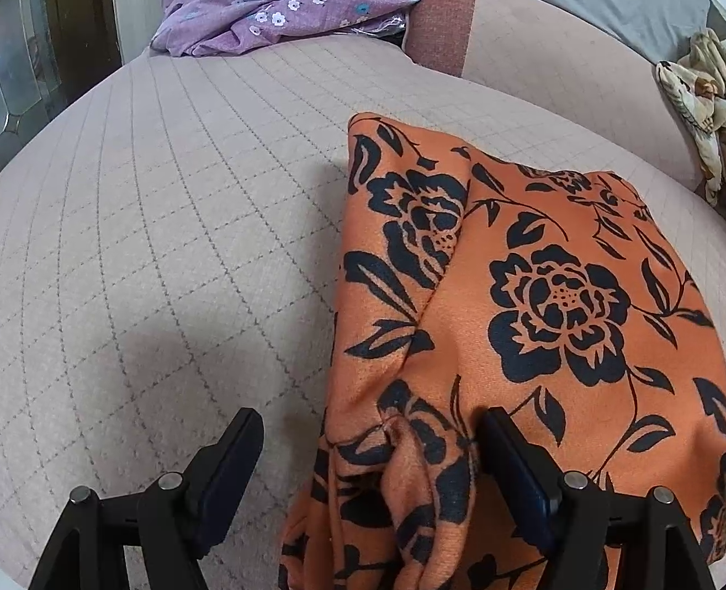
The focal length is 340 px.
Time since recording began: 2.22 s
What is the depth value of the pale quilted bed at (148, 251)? Approx. 17.6 cm.
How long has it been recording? It has been recording for 2.22 s.
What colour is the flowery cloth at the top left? Light purple
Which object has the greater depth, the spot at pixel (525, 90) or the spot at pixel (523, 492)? The spot at pixel (525, 90).
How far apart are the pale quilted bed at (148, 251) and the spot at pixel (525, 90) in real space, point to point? Approx. 59.6 cm.
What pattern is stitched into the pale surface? It has a diamond grid of stitched lines.
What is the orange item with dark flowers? It is a piece of fabric, loosely folded.
